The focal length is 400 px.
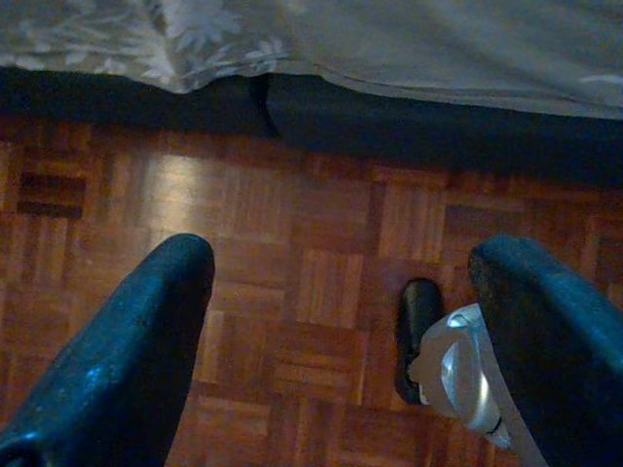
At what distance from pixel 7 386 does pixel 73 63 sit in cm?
69.3

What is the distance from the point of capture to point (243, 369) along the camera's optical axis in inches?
27.76

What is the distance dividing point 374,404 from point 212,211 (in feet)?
1.43

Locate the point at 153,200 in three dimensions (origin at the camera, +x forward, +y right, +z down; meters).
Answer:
(0.710, -0.293, -0.059)

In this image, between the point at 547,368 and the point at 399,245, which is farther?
the point at 399,245

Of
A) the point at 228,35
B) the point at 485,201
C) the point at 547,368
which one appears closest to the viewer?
the point at 547,368

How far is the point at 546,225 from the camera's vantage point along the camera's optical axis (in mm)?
654

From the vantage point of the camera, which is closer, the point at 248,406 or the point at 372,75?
the point at 372,75

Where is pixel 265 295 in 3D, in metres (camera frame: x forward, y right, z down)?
(0.697, -0.091, 0.108)

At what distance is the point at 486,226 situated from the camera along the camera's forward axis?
0.66 m

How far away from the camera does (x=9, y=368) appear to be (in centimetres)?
76.0

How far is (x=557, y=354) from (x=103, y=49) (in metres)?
0.42

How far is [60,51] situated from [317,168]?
399 mm

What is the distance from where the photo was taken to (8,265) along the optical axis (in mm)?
753

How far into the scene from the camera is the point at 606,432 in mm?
58

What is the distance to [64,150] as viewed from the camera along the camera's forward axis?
725 millimetres

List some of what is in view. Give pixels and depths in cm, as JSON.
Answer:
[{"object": "parquet floor", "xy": [321, 283], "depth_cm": 68.6}]

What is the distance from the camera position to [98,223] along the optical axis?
0.72 metres
